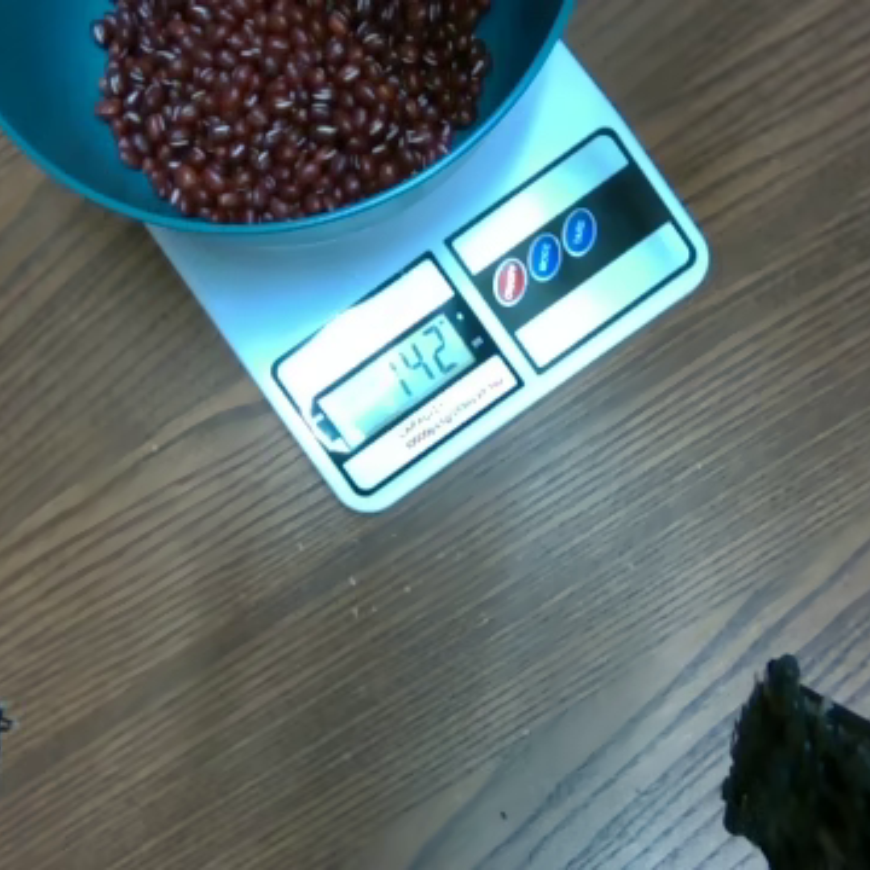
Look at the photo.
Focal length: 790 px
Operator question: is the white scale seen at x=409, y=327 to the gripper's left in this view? Nope.
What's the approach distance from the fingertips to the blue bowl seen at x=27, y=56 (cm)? 17.8 centimeters forward.
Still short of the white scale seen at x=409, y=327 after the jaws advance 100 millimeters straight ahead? Yep.
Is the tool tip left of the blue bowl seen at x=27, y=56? Nope.
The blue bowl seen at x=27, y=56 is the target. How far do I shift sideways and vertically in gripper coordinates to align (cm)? 10.0 centimeters left and 7.2 centimeters up.
